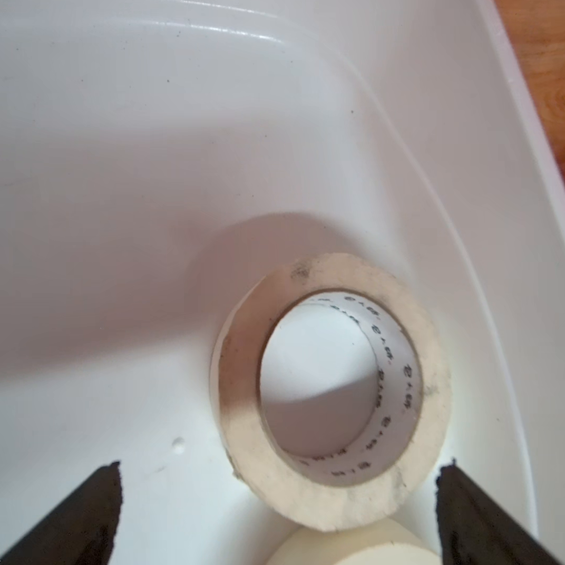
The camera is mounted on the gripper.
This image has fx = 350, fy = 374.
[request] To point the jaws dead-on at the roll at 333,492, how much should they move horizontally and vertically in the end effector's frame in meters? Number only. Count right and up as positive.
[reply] [+0.026, -0.054]
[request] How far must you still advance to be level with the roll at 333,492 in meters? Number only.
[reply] 0.034
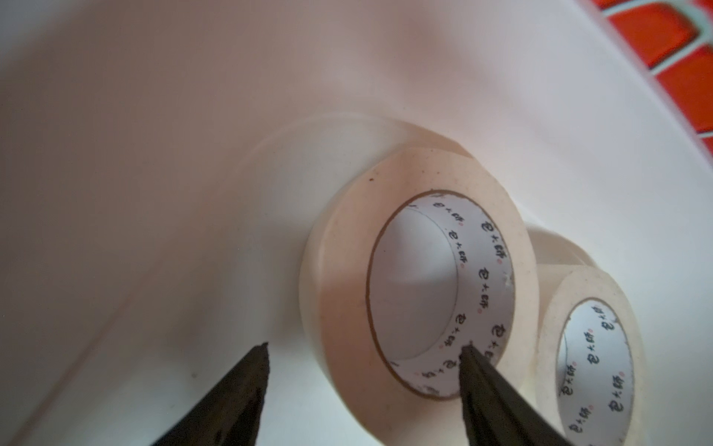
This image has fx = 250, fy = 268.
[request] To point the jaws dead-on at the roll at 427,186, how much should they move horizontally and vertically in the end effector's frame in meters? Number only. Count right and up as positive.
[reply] [+0.030, +0.049]
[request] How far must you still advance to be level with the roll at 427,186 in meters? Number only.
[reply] 0.043
